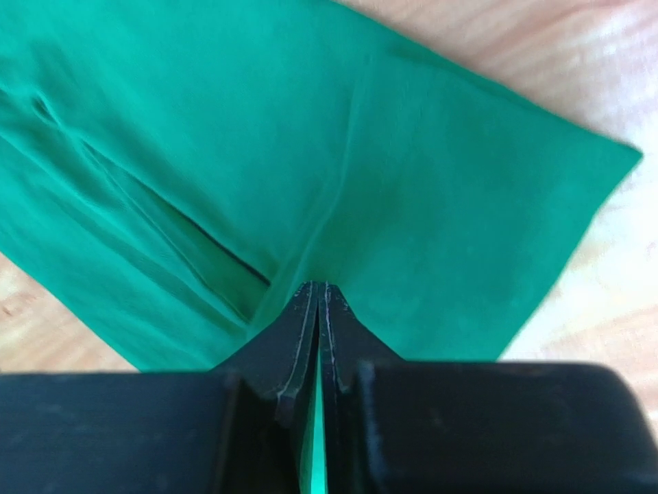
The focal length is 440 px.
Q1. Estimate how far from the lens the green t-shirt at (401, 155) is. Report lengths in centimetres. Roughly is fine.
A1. 16 centimetres

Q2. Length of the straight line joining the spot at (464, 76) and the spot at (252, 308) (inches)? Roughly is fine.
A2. 5 inches

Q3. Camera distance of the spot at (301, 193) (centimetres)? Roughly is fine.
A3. 18 centimetres

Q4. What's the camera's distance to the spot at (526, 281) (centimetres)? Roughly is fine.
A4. 15 centimetres

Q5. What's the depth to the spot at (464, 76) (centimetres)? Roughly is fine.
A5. 14 centimetres

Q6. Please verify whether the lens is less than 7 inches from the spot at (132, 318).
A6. no

